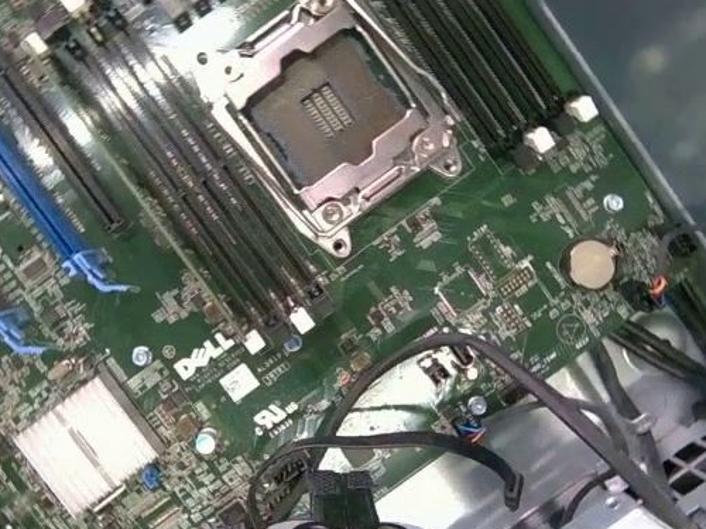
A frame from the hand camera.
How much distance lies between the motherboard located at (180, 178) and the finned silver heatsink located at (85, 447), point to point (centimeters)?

11.5 cm

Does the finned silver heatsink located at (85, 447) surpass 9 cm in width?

nope

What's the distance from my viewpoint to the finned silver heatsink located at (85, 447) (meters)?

0.222 m

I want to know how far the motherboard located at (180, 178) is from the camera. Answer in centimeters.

22.5 cm

